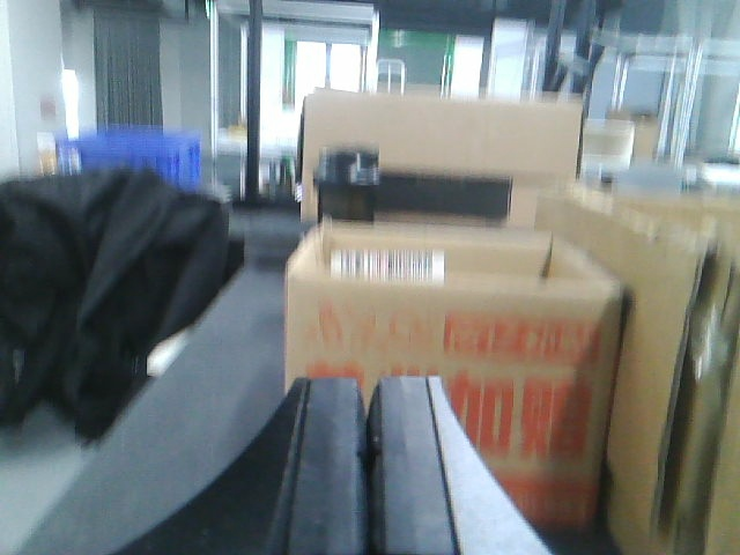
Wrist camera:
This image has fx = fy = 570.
### How far is the spot at pixel 392,445 from where the picture was taken?
3.2 inches

### Say which is nearer to the lens: the spot at pixel 572,488 or the spot at pixel 313,91.
the spot at pixel 572,488

### Please determine whether the spot at pixel 316,158 is closer to the camera than the spot at pixel 119,231.
yes

### How far away from the viewer does the spot at pixel 180,522 sit?
2.6 inches

### Please report the distance between the lens and the spot at pixel 608,482.
14.0 inches

